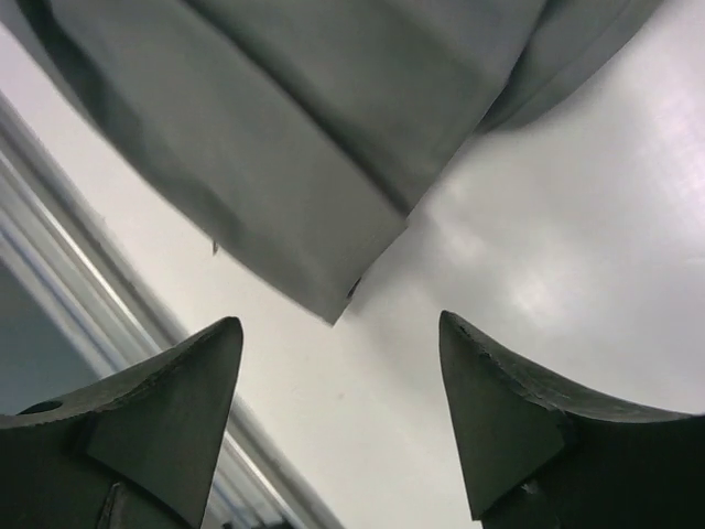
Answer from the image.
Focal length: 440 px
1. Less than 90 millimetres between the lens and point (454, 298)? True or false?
False
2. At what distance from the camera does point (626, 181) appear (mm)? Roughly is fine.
Approx. 153 millimetres
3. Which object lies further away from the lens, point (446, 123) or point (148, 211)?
Point (148, 211)
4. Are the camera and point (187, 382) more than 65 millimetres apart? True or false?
True
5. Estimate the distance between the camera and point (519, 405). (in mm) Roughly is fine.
Approx. 77 millimetres
